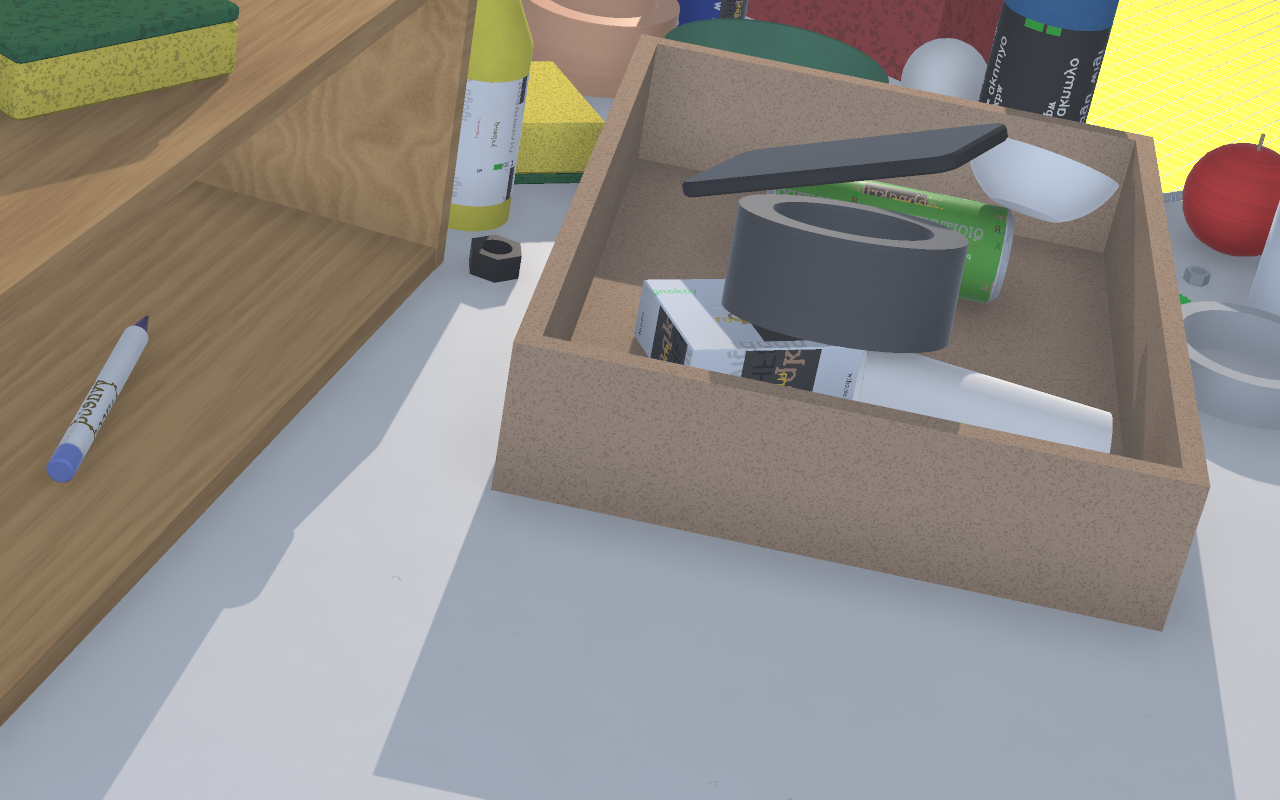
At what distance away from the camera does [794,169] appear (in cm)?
115.5

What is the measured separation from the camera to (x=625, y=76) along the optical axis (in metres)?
1.255

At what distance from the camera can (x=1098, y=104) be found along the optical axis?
3.469m

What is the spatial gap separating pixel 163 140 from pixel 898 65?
1945mm

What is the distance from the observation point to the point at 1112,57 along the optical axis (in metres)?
3.670

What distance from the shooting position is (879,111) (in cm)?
130.8

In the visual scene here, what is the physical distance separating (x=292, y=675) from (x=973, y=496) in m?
0.301

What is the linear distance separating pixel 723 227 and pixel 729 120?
0.081 m

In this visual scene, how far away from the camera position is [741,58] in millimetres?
1308

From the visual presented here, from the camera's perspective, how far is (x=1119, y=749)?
91.1 centimetres

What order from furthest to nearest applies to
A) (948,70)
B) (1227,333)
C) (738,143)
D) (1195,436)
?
(948,70) > (738,143) > (1227,333) > (1195,436)

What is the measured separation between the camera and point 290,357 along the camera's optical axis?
1.052 m

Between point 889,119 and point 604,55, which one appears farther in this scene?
point 604,55

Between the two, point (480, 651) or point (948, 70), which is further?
point (948, 70)

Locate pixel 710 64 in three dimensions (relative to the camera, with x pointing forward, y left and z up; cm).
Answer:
(130.9, -4.1, 19.3)

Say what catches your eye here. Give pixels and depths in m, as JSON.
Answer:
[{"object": "nut", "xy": [1196, 276], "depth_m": 1.315}]

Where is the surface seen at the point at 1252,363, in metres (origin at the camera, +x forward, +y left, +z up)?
(1.240, -0.334, 0.020)

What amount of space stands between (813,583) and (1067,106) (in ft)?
1.640
